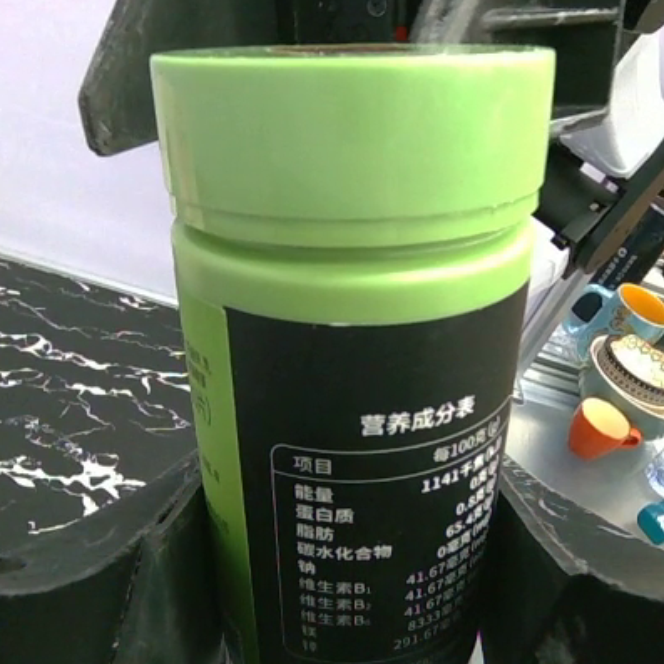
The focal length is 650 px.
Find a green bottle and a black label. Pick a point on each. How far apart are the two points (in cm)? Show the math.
Green bottle: pixel (353, 184), depth ≈ 6.4 cm
Black label: pixel (373, 427), depth ≈ 7.9 cm
Difference across the image ≈ 2.5 cm
Depth difference = 7.9 − 6.4 = 1.5 cm
Distance = √(difference across the image² + depth difference²) = √(2.5² + 1.5²) = 2.9 cm
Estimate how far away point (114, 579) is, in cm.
7.2
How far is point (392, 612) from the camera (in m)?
0.095
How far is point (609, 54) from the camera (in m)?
0.151
